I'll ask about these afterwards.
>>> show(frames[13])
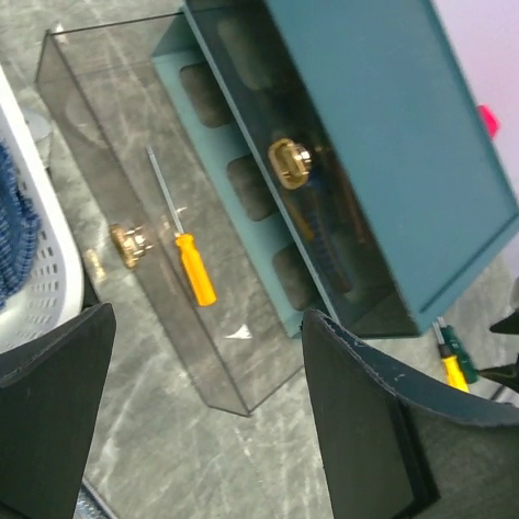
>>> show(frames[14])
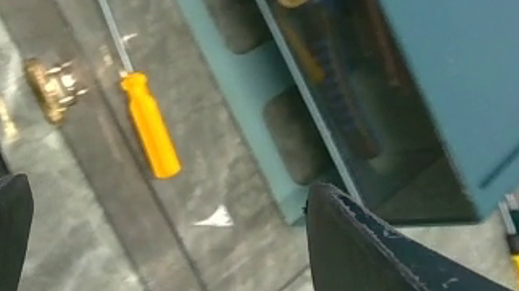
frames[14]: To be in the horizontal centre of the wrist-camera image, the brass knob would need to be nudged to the right.
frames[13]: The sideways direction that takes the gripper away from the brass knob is right.
